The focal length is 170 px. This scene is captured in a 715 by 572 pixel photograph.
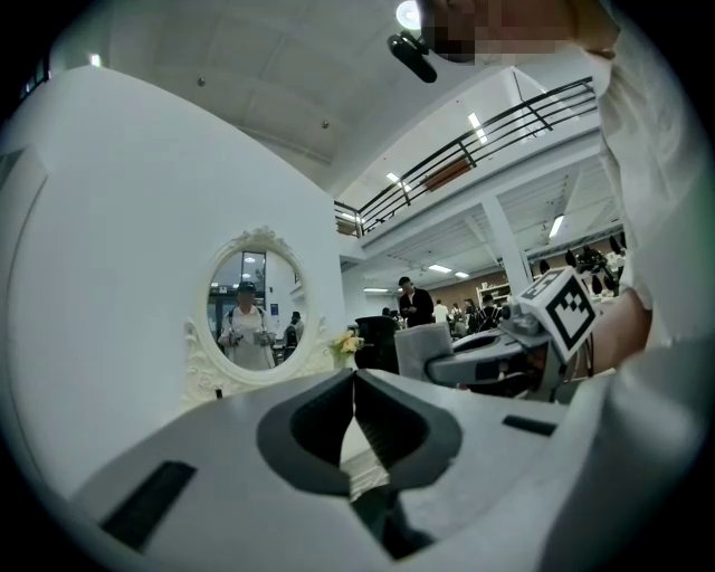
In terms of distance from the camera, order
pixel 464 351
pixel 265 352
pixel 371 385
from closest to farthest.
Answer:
pixel 371 385
pixel 464 351
pixel 265 352

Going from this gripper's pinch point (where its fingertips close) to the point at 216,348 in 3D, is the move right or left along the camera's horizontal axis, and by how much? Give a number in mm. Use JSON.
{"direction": "left", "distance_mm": 550}

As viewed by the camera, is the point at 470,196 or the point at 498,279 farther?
the point at 498,279

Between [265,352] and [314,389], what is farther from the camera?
[265,352]

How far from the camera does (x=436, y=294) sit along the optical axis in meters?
5.660

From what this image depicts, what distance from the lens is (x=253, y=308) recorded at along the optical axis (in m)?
0.690

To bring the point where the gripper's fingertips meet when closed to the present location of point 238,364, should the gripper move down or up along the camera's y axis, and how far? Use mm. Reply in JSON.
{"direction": "down", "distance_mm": 261}

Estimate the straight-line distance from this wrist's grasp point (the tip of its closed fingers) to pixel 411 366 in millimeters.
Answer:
102

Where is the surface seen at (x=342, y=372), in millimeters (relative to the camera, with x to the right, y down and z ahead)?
(-9, 53, 99)

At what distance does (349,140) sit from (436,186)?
267.0cm

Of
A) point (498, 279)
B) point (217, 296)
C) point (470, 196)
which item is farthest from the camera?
point (498, 279)

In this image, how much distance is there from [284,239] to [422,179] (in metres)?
3.106

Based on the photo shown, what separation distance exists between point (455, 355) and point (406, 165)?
16.893 ft

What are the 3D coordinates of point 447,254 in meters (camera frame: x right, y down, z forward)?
(2.329, -0.870, 4.009)

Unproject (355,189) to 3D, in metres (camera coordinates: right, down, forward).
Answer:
(-0.038, -2.863, 4.488)

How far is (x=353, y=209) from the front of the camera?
357.8 cm

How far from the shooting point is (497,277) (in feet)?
16.326

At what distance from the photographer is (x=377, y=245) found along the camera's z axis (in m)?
3.171

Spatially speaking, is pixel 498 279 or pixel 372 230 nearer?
pixel 372 230

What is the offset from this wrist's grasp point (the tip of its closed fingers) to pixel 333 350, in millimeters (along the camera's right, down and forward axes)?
(-131, 271, 730)

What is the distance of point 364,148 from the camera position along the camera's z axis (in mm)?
3361

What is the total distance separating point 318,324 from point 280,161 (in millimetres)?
1079

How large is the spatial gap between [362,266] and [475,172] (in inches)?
113.89

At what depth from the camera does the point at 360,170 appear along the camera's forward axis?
3704mm

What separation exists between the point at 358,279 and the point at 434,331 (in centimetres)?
442.2

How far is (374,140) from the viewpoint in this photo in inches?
123.33

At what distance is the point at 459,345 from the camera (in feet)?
0.640
